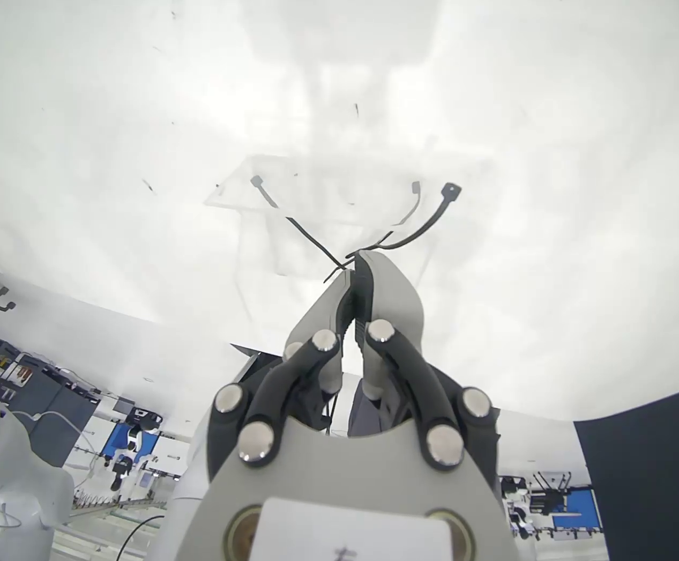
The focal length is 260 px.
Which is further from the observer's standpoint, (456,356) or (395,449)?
(456,356)

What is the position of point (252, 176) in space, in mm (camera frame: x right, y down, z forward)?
(-44, -54, 128)

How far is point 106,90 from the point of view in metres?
0.10

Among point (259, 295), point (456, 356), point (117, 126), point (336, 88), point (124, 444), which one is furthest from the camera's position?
point (124, 444)

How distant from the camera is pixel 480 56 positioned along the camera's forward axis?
79 millimetres

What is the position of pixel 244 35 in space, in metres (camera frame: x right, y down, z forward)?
(-0.035, -0.090, 0.084)

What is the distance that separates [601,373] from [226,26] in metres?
0.36

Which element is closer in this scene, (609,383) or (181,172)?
(181,172)

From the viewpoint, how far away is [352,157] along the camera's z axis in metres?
0.11

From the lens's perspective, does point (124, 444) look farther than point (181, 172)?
Yes

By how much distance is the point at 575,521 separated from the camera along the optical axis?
2.77m

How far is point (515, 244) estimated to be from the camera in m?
0.13

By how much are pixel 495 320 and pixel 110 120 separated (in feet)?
0.86

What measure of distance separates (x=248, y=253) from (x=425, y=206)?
0.12 m

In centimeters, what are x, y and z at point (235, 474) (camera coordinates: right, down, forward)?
(-2.2, 4.2, 5.5)

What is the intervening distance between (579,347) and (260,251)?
25.4 centimetres

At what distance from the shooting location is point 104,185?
0.14 meters

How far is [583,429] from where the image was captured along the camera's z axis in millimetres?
554

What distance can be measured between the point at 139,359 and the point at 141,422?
1755 mm

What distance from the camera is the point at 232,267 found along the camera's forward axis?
18.6 cm

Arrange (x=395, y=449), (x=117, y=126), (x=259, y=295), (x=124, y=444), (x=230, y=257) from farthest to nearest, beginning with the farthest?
(x=124, y=444) > (x=259, y=295) > (x=230, y=257) > (x=117, y=126) > (x=395, y=449)

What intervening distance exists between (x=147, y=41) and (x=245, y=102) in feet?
0.14

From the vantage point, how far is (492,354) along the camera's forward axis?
0.22 metres
